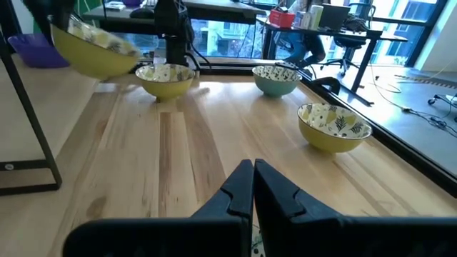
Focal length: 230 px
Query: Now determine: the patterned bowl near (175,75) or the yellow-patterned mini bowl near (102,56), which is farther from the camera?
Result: the patterned bowl
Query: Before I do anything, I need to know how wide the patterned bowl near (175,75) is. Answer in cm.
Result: 9.7 centimeters
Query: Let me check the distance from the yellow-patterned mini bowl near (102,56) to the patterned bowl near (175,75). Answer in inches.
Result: 9.1 inches
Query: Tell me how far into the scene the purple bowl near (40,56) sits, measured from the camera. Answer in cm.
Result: 44.7 centimeters
